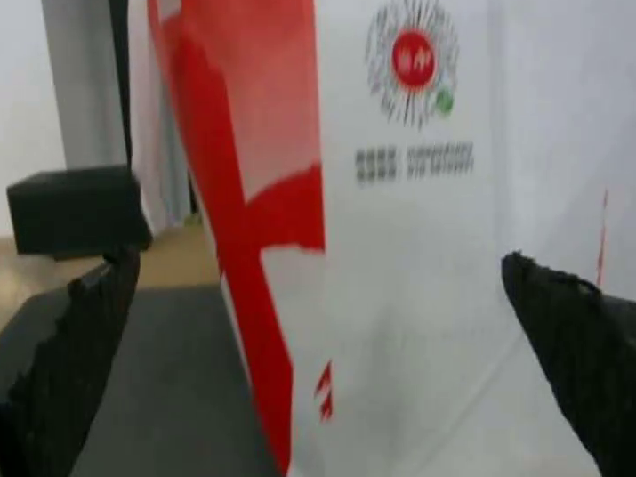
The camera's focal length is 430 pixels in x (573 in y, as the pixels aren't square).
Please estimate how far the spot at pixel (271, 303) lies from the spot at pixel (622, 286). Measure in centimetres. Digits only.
18.0
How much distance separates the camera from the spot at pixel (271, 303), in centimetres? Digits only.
22.1
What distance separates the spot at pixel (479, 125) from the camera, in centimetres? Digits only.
20.4
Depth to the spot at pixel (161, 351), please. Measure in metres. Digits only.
0.424
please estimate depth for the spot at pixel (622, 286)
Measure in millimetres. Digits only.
235
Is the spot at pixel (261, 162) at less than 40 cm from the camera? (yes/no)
yes
